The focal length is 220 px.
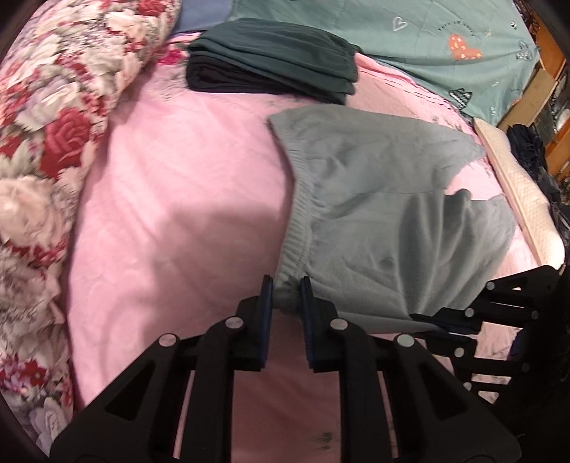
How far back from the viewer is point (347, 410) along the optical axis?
0.040 m

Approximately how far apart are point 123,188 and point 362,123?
302 mm

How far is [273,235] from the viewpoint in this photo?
0.176 m

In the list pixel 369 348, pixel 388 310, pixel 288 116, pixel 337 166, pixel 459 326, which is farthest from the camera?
pixel 288 116

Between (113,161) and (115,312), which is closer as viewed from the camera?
(115,312)

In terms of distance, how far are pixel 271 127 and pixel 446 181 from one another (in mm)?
289

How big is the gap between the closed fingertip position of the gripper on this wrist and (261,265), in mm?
37

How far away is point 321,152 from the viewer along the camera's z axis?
0.223 meters

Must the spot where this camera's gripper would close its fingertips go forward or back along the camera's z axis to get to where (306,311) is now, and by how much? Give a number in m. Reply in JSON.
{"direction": "back", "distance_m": 0.043}

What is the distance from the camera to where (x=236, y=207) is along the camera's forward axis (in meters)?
0.179

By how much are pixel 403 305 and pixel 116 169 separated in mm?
290

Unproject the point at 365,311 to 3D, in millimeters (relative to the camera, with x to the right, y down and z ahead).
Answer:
(59, 62, 144)

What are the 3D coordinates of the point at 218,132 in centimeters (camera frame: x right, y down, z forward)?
(-7.2, -10.1, 21.2)

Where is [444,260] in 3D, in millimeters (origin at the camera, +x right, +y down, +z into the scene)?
(180, 38, 198)

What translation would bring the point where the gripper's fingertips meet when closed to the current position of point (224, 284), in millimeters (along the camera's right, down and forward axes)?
(-43, 7, 19)

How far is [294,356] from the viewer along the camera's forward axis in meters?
0.134

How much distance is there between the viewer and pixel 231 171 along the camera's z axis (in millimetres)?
194

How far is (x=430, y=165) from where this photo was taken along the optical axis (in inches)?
11.39

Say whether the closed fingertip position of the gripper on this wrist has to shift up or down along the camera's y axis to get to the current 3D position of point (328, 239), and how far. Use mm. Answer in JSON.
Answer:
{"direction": "up", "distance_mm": 25}

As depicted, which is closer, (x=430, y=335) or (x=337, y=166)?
(x=430, y=335)

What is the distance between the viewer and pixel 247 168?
20.0 cm

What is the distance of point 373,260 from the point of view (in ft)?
0.555

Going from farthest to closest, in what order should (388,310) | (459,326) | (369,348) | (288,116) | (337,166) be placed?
(288,116) > (337,166) > (388,310) > (459,326) > (369,348)

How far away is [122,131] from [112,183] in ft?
0.260

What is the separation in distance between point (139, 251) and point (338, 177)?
19.1cm

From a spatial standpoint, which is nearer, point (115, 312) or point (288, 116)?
point (115, 312)
